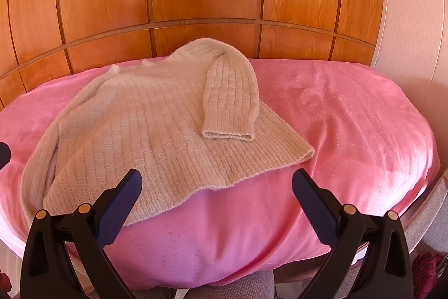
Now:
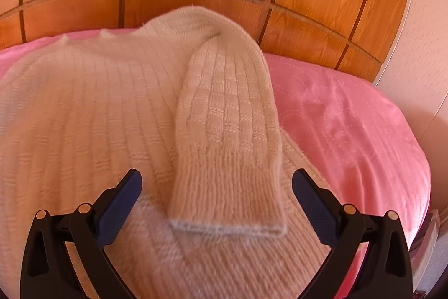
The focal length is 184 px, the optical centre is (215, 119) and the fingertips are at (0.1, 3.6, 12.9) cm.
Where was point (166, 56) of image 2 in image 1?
[192, 72]
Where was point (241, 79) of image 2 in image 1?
[238, 79]
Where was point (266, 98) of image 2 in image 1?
[252, 87]
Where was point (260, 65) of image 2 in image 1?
[248, 69]
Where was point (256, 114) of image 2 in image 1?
[245, 95]
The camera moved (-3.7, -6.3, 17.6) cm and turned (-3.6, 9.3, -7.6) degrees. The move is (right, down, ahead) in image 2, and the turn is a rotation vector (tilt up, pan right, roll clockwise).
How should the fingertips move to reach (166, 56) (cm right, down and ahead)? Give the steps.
Same point in image 1: (192, 72)
Lens distortion: small
With the camera's turn undone = (192, 72) rotated by (3.6, -9.3, 7.6) degrees = (168, 53)
Parallax in y = 53 - 56 = -3 px, too small to triangulate
Depth by eye ≈ 28.9 cm
Right of the camera ≈ -8.3 cm
Down from the camera ≈ -10.7 cm
Offset = (right, down, depth) - fingertips = (-8.3, -10.7, 28.9) - (0.1, 3.6, 12.9) = (-8.4, -14.3, 16.0) cm
Would closing now pinch that exact spot? no
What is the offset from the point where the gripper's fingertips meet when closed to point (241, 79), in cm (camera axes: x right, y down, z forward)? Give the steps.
Same point in image 1: (238, 79)
Lens distortion: small
With the camera's turn undone = (238, 79) rotated by (3.6, -9.3, 7.6) degrees = (214, 69)
Parallax in x = 214 - 241 = -27 px
Pixels from centre = 214 - 215 = -1 px
Depth = (focal length * move right - pixels from centre * move ahead) / parallax = (184 * (-3.7) - (-1) * 17.6) / (-27) = (-680.8 - (-17.6)) / (-27) = -663.2 / (-27) = 24.6 cm
Right of the camera ≈ 3.5 cm
Down from the camera ≈ -5.6 cm
Offset = (right, down, depth) - fingertips = (3.5, -5.6, 24.6) - (0.1, 3.6, 12.9) = (3.4, -9.2, 11.7) cm
Would closing now pinch that exact spot? no
